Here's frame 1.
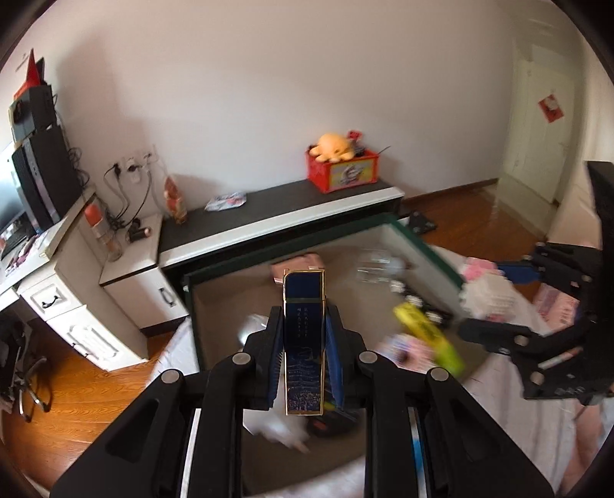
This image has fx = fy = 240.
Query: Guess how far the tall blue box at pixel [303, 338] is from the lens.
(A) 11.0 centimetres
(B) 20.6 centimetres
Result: A
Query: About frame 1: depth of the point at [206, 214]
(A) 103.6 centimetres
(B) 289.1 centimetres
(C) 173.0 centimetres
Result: A
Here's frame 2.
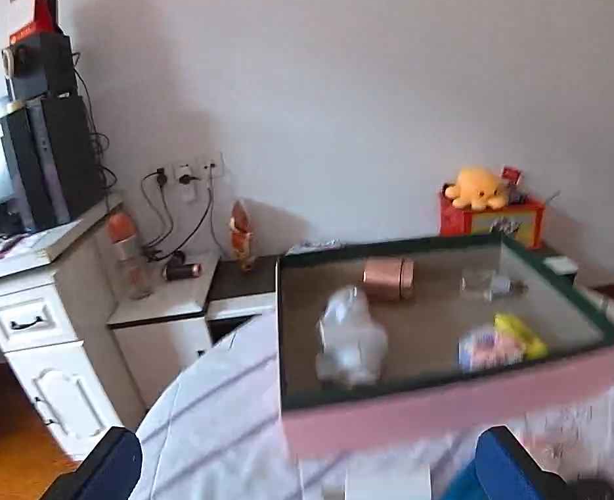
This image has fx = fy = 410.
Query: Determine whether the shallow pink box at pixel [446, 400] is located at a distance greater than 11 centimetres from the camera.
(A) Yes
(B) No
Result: A
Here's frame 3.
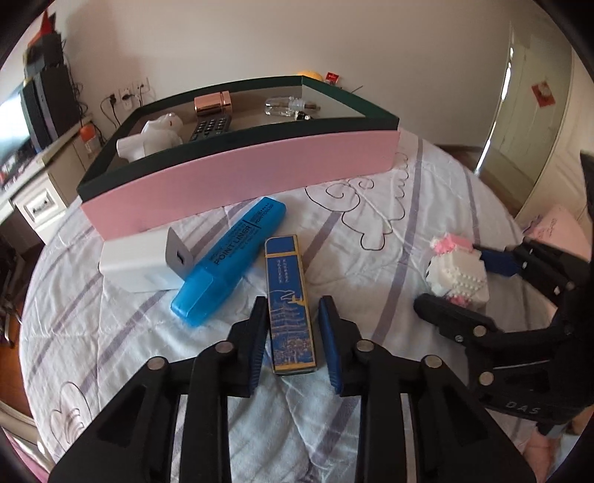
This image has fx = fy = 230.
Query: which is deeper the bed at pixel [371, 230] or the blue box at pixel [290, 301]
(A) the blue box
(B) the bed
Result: B
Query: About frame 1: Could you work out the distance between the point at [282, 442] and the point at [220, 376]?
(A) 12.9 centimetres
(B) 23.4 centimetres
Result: A
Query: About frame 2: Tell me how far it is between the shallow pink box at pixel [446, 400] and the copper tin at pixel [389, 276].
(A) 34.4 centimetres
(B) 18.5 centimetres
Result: B
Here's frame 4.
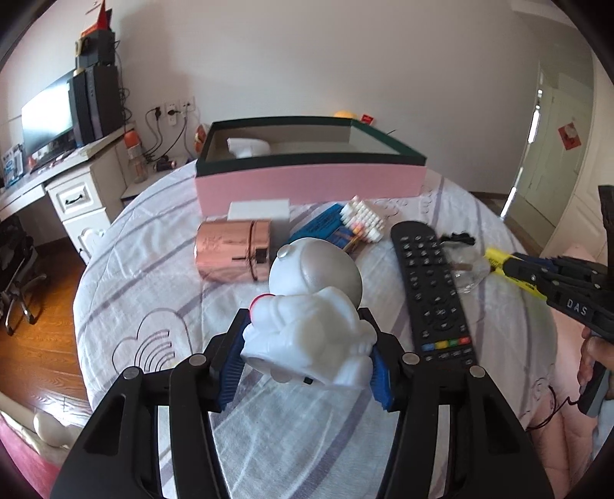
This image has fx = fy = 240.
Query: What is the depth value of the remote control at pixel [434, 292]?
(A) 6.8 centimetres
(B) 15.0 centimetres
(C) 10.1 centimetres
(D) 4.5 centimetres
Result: B
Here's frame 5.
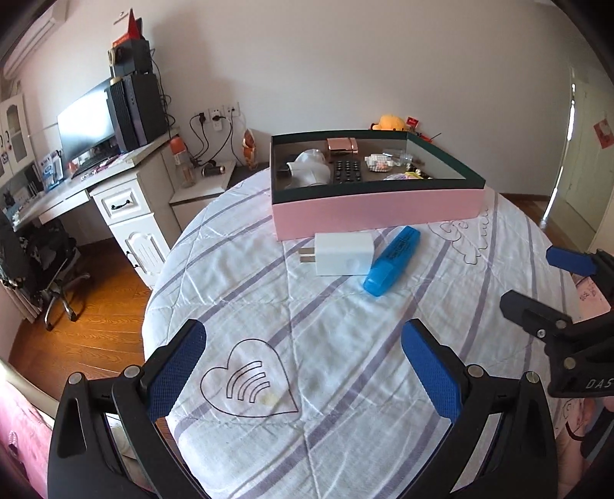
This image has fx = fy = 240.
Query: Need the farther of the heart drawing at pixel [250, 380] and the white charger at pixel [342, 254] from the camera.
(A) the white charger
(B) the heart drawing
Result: A
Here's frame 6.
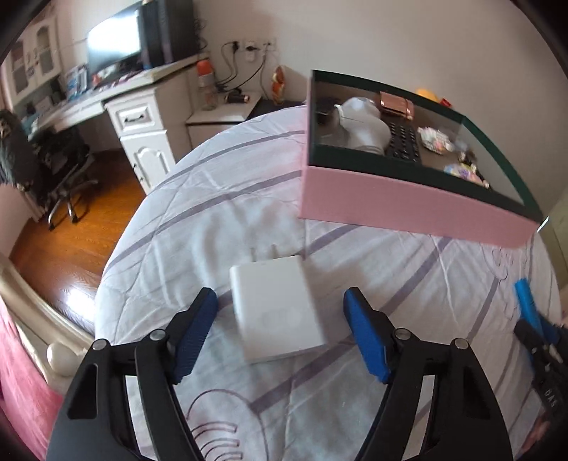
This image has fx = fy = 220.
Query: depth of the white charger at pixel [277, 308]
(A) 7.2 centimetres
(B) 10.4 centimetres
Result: B
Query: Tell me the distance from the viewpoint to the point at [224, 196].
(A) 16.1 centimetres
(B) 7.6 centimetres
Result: A
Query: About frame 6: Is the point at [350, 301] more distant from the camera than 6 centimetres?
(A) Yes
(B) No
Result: A
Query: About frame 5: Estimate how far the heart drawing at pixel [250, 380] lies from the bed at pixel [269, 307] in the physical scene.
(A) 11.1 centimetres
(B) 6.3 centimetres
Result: B
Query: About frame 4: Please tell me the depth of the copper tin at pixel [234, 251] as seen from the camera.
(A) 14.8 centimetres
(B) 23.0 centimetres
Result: A
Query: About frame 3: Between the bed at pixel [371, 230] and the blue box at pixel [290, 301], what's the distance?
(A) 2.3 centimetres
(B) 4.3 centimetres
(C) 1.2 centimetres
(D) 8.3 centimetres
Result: D
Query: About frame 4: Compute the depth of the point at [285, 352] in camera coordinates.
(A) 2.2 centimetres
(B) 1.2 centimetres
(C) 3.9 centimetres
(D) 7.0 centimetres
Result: D
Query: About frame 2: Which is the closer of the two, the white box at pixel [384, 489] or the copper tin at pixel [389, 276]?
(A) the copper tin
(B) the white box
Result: B
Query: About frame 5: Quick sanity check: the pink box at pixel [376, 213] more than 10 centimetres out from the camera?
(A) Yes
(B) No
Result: A
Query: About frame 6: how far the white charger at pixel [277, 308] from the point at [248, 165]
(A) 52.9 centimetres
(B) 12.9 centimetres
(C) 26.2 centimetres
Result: B
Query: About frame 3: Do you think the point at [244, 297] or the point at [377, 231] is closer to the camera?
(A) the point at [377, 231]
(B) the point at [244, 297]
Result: B
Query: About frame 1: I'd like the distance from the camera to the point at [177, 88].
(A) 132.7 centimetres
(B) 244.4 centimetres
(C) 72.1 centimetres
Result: C
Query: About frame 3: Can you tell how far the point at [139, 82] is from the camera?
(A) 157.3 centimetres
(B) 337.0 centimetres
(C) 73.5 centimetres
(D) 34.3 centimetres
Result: C
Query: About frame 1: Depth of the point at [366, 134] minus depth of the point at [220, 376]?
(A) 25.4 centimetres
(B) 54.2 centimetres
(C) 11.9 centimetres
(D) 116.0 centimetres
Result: D
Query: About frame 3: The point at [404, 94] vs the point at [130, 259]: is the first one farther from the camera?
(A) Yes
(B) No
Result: A
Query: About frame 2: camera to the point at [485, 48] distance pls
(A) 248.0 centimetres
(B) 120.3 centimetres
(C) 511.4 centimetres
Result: B
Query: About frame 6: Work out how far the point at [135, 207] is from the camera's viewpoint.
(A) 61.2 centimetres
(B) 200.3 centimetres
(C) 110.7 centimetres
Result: C
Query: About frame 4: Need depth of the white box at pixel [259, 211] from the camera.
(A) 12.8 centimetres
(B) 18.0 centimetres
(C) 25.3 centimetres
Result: B
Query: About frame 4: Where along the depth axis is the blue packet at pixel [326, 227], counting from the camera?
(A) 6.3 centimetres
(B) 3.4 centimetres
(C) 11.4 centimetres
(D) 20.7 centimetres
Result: D
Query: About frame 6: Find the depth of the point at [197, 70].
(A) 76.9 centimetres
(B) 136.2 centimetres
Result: A
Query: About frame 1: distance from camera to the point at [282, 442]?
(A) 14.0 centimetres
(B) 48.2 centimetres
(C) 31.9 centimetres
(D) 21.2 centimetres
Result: A
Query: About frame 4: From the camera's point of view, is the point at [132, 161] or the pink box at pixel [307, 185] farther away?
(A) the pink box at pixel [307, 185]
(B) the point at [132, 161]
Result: B
